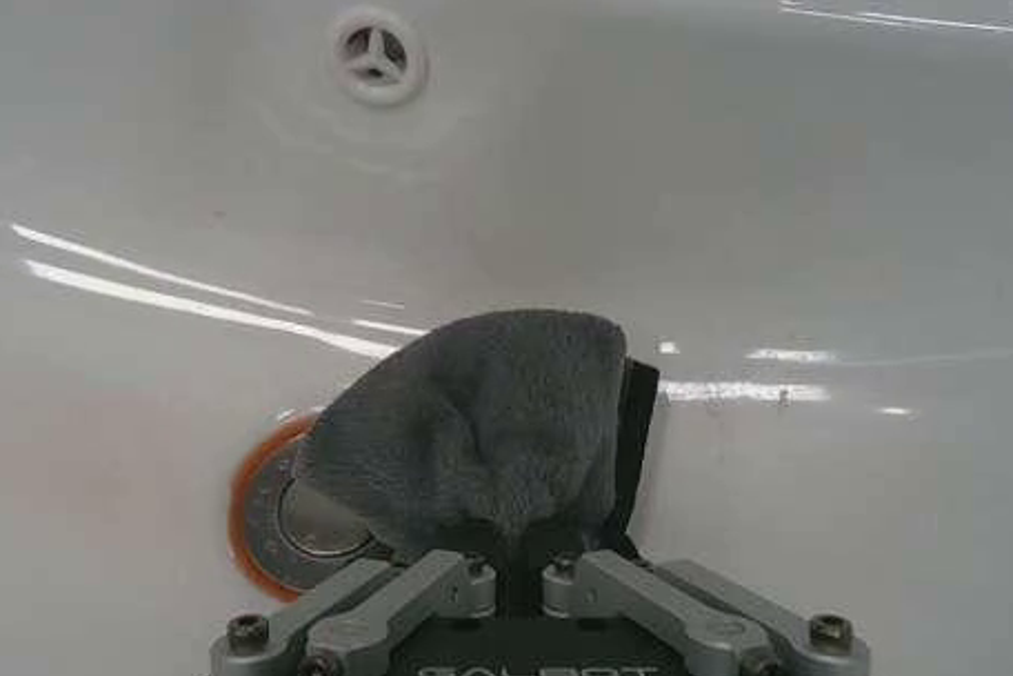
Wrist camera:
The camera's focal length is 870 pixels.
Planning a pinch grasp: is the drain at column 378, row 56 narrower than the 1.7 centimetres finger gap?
No.

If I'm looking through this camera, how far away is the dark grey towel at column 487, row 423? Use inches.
Along the camera's viewing axis, the dark grey towel at column 487, row 423 is 8.1 inches out.

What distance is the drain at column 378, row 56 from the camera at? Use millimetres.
The camera is separated from the drain at column 378, row 56 by 244 millimetres.

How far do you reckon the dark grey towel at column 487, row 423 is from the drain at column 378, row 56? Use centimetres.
The Euclidean distance from the dark grey towel at column 487, row 423 to the drain at column 378, row 56 measures 11.0 centimetres.

